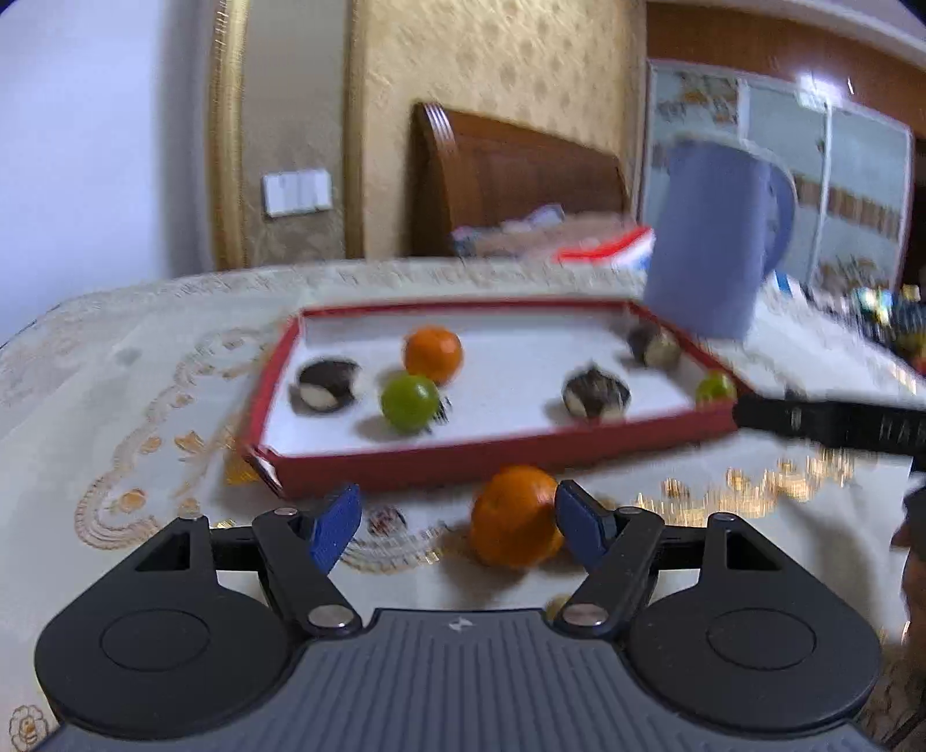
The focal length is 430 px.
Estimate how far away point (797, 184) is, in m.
2.214
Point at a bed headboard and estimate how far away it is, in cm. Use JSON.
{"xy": [480, 170], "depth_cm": 124.8}
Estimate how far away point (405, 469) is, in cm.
20.0
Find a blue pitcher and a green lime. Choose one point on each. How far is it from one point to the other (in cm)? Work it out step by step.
Blue pitcher: at (715, 254), depth ~ 39.3 cm
Green lime: at (410, 400), depth ~ 24.3 cm
Offset in the image plane ~ 33.9 cm
Depth offset = 39.3 - 24.3 = 15.0 cm
Distance = sqrt(offset in the image plane**2 + depth offset**2) = sqrt(33.9**2 + 15.0**2) = 37.1 cm
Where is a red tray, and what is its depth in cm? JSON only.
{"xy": [509, 416], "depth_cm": 27.5}
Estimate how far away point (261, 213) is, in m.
0.802
